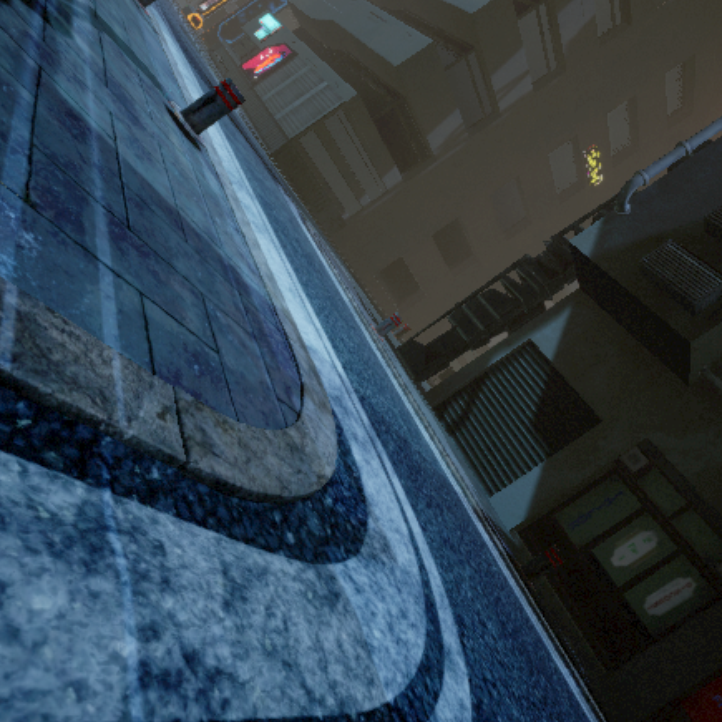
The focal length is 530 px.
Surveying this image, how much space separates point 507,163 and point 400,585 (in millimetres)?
21549

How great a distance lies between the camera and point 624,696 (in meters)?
7.40

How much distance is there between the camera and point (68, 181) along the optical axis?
6.11 ft

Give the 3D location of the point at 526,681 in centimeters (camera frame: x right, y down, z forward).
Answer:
(108, 205, 350)

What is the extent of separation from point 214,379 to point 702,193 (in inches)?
396

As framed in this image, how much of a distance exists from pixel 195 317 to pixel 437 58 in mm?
18204

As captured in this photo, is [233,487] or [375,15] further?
[375,15]

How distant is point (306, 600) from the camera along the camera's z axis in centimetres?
159

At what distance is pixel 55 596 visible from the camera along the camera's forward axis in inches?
34.7

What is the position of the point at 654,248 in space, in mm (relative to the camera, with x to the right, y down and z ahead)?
(5138, -1978, 8796)

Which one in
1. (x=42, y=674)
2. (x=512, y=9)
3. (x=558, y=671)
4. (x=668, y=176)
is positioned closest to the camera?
(x=42, y=674)

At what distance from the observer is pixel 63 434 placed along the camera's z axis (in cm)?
115

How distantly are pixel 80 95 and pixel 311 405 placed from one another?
6.17ft

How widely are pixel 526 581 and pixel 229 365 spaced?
5968mm

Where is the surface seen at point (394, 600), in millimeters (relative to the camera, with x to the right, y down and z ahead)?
(144, 965, 2225)

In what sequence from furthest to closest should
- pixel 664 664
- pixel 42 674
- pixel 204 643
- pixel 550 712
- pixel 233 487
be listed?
pixel 664 664
pixel 550 712
pixel 233 487
pixel 204 643
pixel 42 674

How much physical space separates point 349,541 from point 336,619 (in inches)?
23.0

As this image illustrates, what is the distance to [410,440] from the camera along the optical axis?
5.57 m

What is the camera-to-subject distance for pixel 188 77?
8.38 m

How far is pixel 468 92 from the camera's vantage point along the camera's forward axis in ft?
61.6

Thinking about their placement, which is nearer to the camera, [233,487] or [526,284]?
[233,487]

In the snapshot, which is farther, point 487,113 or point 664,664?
point 487,113

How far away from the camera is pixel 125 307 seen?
167 cm
